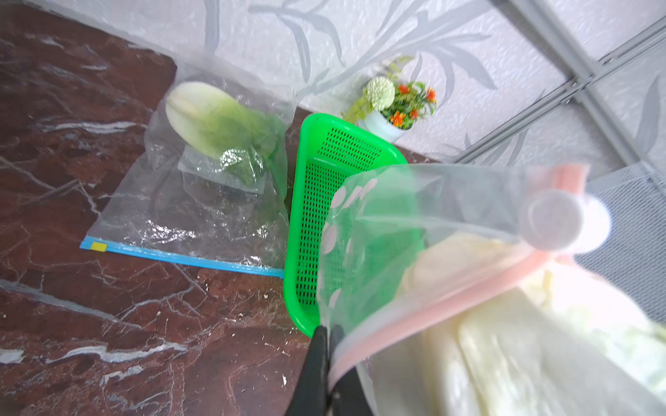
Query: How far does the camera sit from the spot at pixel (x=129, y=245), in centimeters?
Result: 31
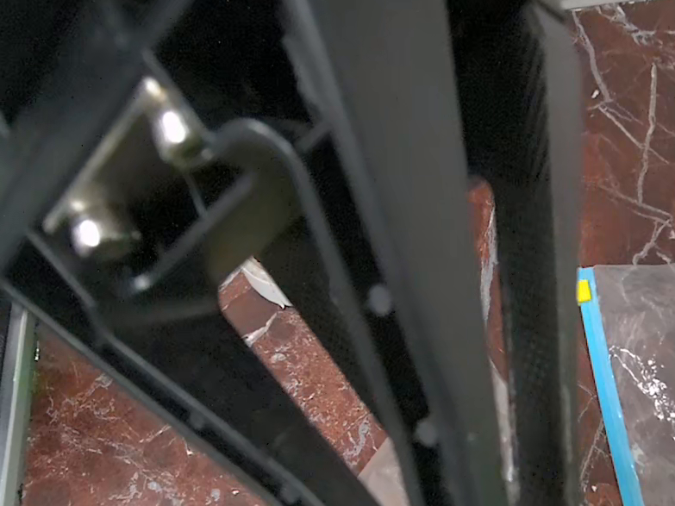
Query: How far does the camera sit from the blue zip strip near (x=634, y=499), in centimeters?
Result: 29
